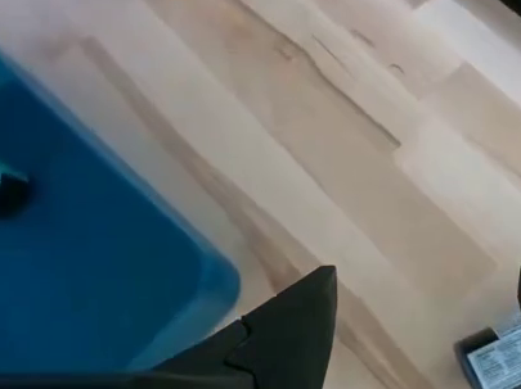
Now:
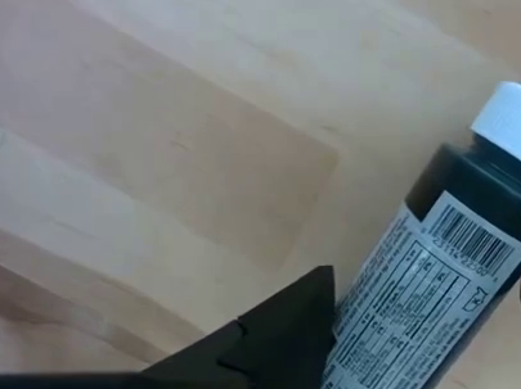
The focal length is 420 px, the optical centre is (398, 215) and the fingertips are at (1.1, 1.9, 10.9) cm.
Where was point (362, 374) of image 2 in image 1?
[508, 358]
